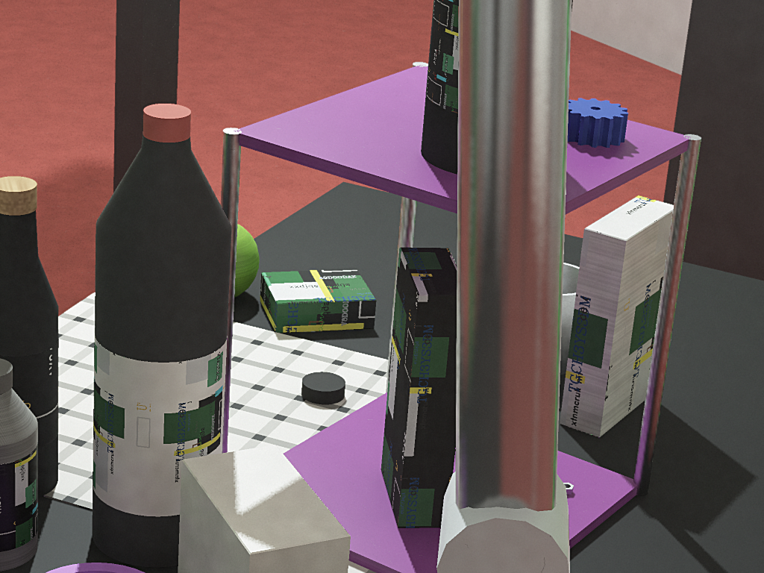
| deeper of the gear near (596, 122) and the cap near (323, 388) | the cap |
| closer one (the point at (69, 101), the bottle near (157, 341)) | the bottle near (157, 341) |
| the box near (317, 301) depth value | 161 cm |
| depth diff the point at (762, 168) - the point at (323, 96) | -110 cm |
